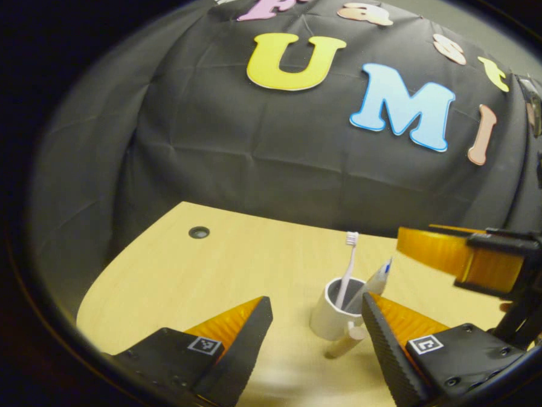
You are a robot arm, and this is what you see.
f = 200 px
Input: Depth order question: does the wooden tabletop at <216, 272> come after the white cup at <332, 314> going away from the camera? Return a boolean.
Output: True
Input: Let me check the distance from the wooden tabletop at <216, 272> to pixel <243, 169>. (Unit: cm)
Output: 45.5 centimetres
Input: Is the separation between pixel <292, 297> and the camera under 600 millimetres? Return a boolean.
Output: True
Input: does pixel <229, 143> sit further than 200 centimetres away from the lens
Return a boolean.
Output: False
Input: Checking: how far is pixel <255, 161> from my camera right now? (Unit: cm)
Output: 69.7 centimetres
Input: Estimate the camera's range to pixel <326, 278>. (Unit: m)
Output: 0.391 metres
